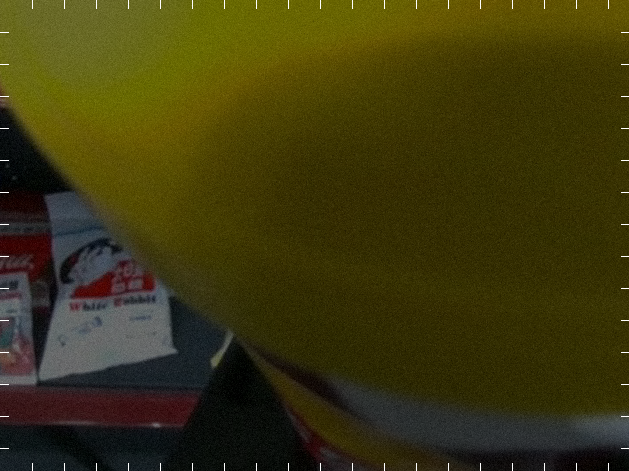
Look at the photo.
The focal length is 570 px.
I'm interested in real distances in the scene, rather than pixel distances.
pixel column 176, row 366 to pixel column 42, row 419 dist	15.1 centimeters.
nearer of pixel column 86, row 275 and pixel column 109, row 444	Pixel column 86, row 275.
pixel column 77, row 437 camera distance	98.0 centimeters.
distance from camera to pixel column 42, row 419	64.4 centimeters.
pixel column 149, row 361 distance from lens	63.6 centimeters.
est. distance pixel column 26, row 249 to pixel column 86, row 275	8.0 centimeters.
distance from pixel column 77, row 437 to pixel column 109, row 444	5.3 centimeters.
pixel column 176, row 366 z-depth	63.5 centimeters.
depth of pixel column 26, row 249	68.6 centimeters.
